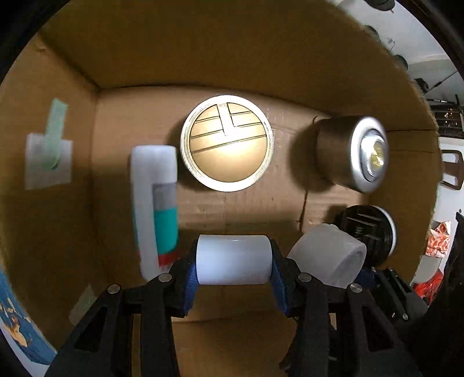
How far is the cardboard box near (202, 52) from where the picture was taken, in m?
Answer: 0.074 m.
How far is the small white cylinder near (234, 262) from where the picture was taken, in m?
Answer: 0.093 m.
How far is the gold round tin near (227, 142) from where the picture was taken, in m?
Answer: 0.106 m.
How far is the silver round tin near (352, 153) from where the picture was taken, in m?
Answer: 0.105 m.
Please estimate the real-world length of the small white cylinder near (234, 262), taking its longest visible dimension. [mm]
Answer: 43 mm.
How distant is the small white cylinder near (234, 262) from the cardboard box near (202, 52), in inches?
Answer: 4.7 in.
